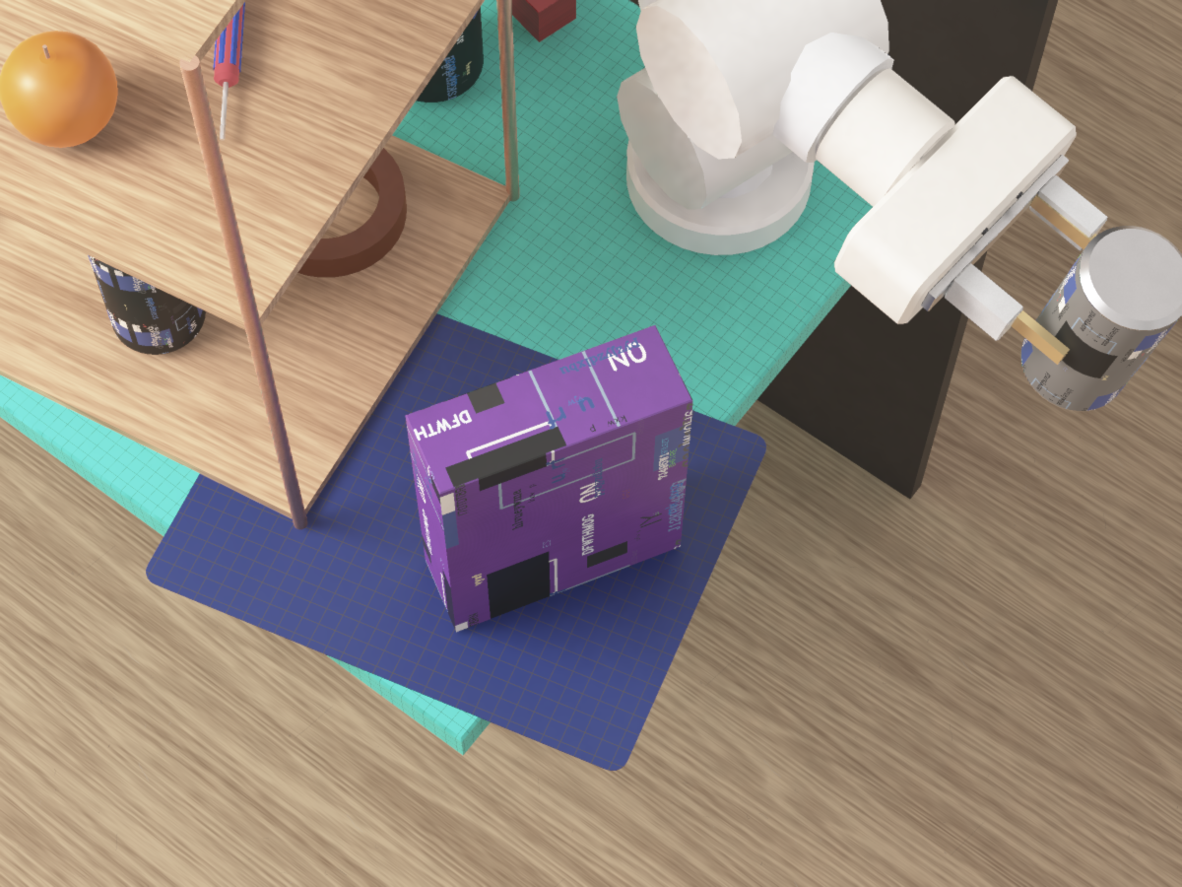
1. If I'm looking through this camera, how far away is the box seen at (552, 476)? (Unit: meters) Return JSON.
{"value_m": 1.46}
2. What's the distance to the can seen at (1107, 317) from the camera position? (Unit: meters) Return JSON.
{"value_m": 1.34}
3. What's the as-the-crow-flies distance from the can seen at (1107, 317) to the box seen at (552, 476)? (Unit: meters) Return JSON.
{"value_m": 0.35}
